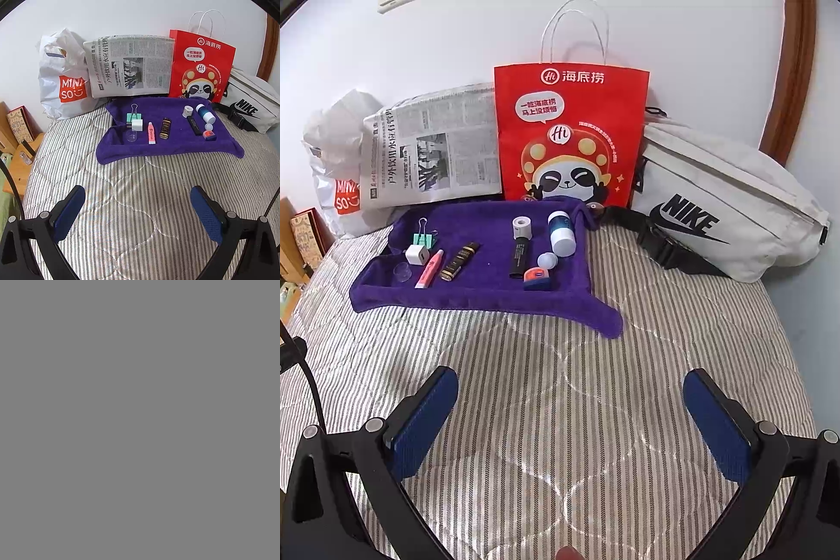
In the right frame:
depth reading for the orange-blue tin at 537,278: 34.0 cm
depth reading for the dark gold-lettered lighter at 459,261: 37.8 cm
depth reading for the white Nike bag at 721,203: 32.4 cm
depth reading for the blue-and-white bottle at 560,232: 38.2 cm
depth reading for the black lighter at 519,256: 38.0 cm
depth reading for the spot at pixel 499,294: 30.9 cm
